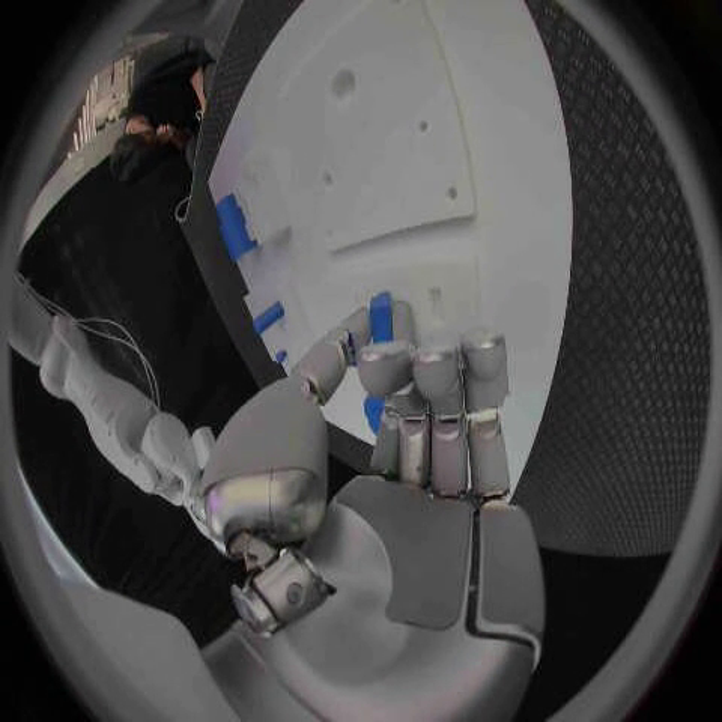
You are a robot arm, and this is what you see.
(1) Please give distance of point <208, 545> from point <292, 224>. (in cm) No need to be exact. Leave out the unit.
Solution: 136
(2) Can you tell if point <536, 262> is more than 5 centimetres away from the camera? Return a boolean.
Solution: true
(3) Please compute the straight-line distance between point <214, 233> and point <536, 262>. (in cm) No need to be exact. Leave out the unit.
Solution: 46
